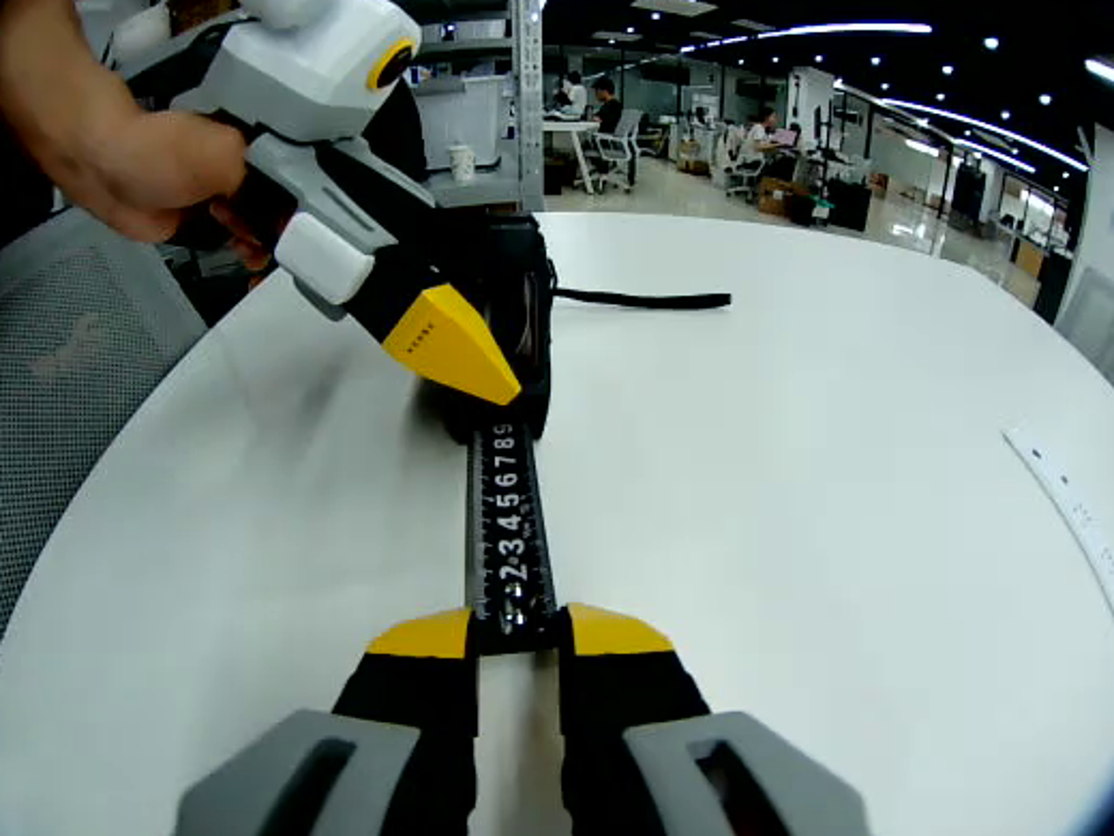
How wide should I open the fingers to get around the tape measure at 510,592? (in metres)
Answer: ~0.024 metres
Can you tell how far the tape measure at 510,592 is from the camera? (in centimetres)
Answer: ~12.2 centimetres
